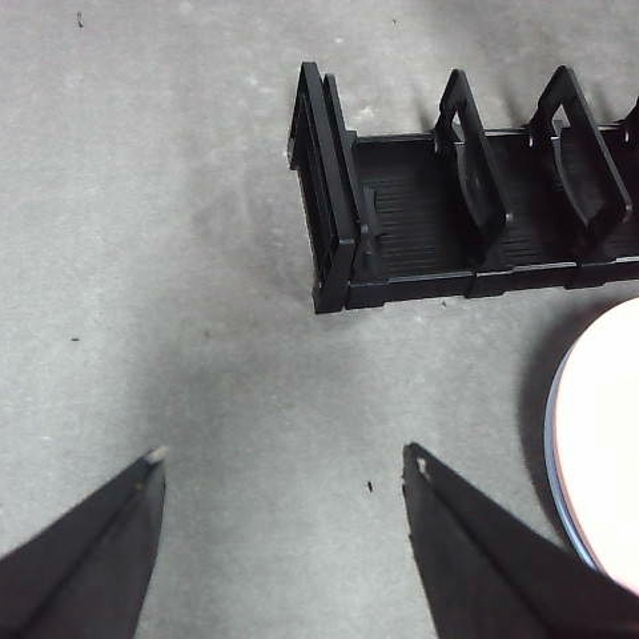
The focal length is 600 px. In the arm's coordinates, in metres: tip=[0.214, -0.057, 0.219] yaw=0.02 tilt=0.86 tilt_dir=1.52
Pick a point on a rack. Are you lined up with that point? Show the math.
Rack: at (450, 226)
Going straight down, the gripper lands at: (255, 576)
Error right in the image ≈ 0.119 m
Error up in the image ≈ 0.203 m
Image right, in the arm's axes = (cos(yaw), sin(yaw)) = (cos(0.02), sin(0.02)) = (1.000, 0.020)
Image up, in the arm's axes = (-sin(yaw), cos(yaw)) = (-0.020, 1.000)
Move = error right * image right + error up * image up = 0.119 * (1.000, 0.020) + 0.203 * (-0.020, 1.000) = (0.115, 0.205) m
Target = tip + move = (0.214, -0.057) + (0.115, 0.205) = (0.329, 0.148) m
Distance to move = sqrt(0.115^2 + 0.205^2) = 0.235 m
Lined up (within 0.02 m)? 0.235 >= 0.02, so no
